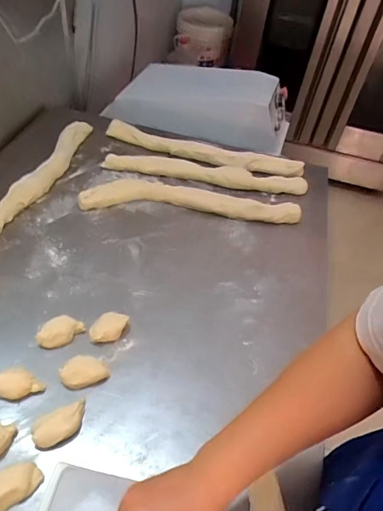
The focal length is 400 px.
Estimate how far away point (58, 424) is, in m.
0.530
